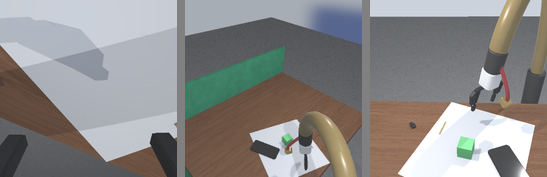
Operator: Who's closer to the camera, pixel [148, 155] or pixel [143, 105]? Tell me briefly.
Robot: Of pixel [148, 155] and pixel [143, 105], the one in front from the camera's view is pixel [143, 105].
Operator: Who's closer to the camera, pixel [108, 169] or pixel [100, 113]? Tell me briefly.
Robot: Of pixel [108, 169] and pixel [100, 113], the one in front from the camera's view is pixel [100, 113].
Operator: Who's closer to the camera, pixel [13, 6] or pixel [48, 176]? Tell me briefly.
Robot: Of pixel [13, 6] and pixel [48, 176], the one in front from the camera's view is pixel [13, 6].
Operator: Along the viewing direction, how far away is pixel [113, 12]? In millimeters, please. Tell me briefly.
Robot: From the viewpoint of this photo, pixel [113, 12] is 110 mm away.
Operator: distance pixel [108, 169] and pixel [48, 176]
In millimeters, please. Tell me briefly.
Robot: In the real scene, pixel [108, 169] and pixel [48, 176] are separated by 870 mm, point to point.
